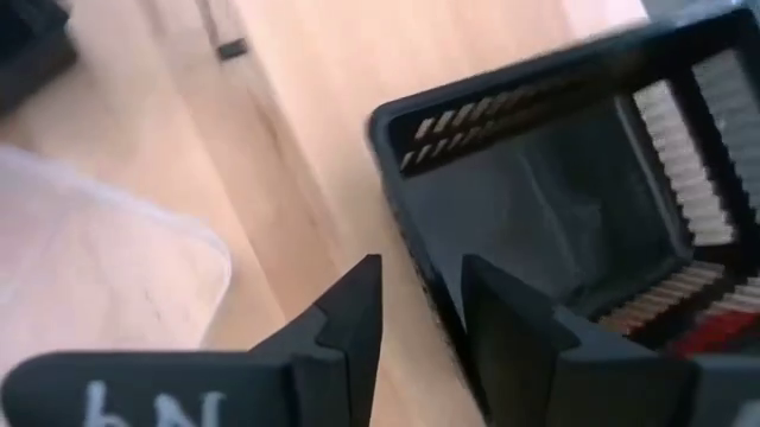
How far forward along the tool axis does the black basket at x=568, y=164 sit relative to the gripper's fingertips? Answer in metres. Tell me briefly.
0.196 m along the approach axis.
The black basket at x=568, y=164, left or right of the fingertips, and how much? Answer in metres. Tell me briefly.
Looks like 0.135 m right.
